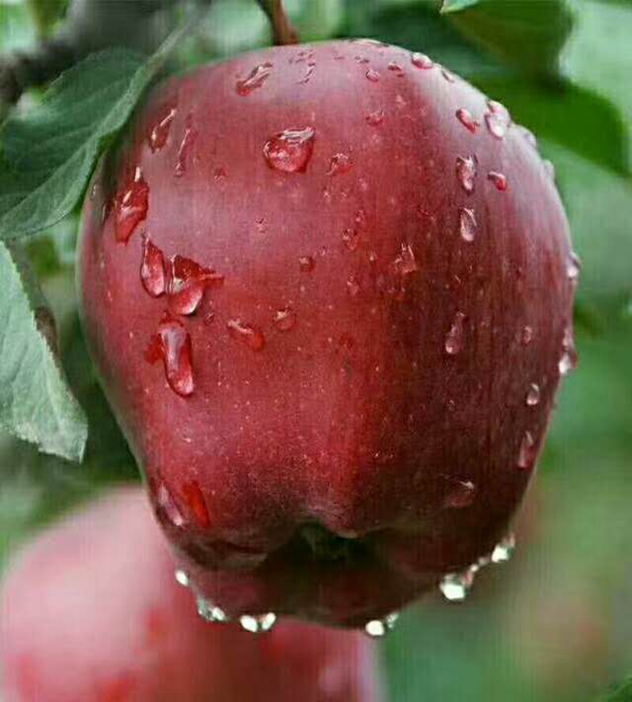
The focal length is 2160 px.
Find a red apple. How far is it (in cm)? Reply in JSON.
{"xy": [327, 322], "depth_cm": 29.2}
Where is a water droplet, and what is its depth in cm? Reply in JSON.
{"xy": [173, 354], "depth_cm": 30.1}
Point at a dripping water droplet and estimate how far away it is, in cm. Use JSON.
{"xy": [290, 150], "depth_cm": 29.7}
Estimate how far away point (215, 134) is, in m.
0.30
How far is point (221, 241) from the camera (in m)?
0.30
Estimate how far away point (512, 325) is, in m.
0.30
